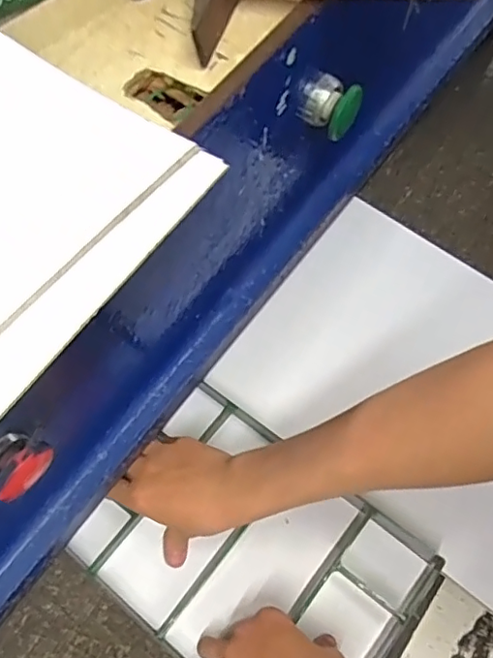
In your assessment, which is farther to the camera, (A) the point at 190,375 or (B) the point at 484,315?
(B) the point at 484,315

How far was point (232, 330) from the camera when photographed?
497mm

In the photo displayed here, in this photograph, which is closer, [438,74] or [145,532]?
[145,532]

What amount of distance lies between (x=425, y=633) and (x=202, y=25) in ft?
1.724

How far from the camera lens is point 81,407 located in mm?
432

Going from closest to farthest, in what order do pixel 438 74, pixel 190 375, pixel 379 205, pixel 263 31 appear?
pixel 263 31
pixel 190 375
pixel 438 74
pixel 379 205

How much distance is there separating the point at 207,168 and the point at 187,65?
127mm

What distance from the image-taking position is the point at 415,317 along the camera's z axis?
0.652 m

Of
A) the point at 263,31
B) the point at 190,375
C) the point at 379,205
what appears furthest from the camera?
the point at 379,205

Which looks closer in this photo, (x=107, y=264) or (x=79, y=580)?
(x=107, y=264)

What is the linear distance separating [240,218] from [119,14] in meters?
0.151

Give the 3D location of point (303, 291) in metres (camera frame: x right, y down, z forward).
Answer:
(0.065, -0.042, 0.674)

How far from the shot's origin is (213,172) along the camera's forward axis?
264mm

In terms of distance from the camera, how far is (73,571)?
517 mm

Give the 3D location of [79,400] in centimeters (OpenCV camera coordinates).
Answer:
(-12.9, 5.6, 43.3)

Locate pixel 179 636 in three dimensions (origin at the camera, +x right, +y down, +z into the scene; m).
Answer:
(-0.057, 0.263, 0.470)

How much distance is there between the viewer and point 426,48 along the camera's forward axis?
0.592m

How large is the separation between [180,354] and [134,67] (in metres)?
0.211

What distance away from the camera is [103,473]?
0.432 m

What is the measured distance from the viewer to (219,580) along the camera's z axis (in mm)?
499

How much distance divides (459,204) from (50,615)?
62.0 cm

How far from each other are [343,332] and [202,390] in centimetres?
18.5

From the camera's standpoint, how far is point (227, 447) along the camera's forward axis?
1.856 ft
